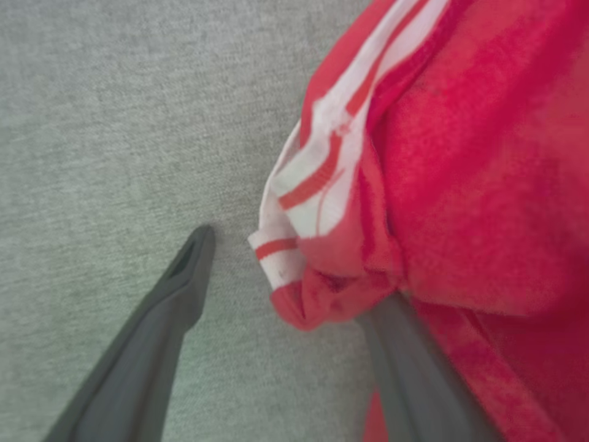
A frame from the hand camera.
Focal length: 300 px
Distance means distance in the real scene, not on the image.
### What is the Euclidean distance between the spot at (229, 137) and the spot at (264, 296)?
approximately 5.4 centimetres

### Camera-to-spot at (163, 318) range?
approximately 6.8 centimetres

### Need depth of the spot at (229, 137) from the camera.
approximately 9.7 centimetres

